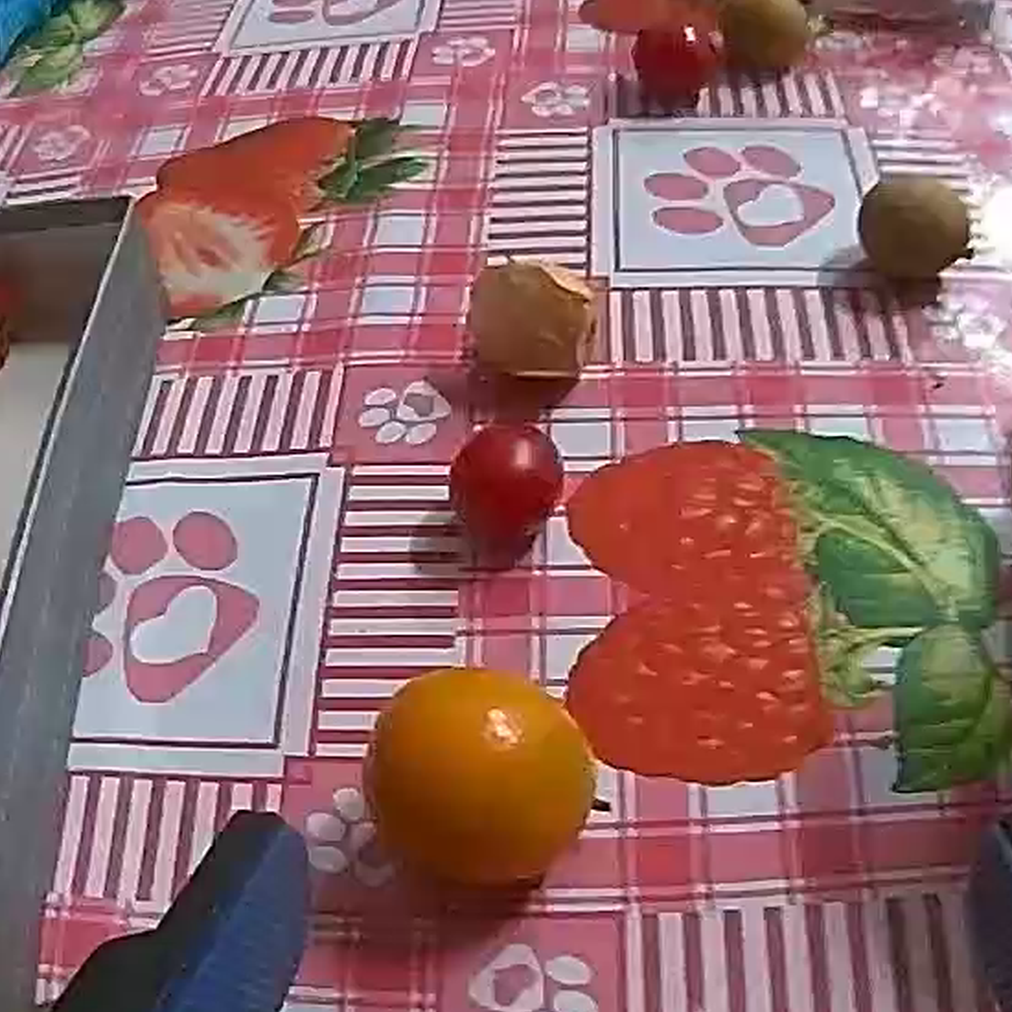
**Question:** If pixel rows were numbered from the bottom of the photo upward, which of the cherry tomato at (x=510, y=479) or the orange at (x=479, y=762) would sit on a lower-numbered row?
**Answer:** The orange

**Question:** If the screen darkens row by row starting at the top, which of the orange at (x=479, y=762) or the cherry tomato at (x=510, y=479) goes dark first?
**Answer:** The cherry tomato

